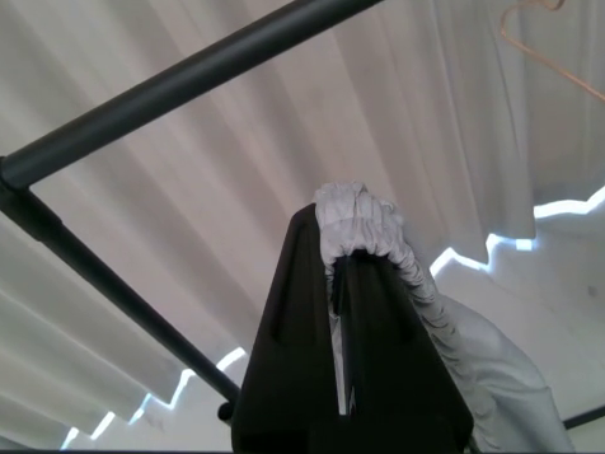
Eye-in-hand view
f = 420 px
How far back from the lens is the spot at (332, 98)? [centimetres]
97.1 centimeters
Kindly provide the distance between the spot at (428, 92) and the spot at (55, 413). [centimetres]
159.6 centimeters
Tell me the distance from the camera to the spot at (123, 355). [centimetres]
134.8 centimeters
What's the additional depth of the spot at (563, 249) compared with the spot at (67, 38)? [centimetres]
54.7 centimeters
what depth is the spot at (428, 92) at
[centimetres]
100.9 centimeters
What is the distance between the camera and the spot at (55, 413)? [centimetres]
141.4 centimeters
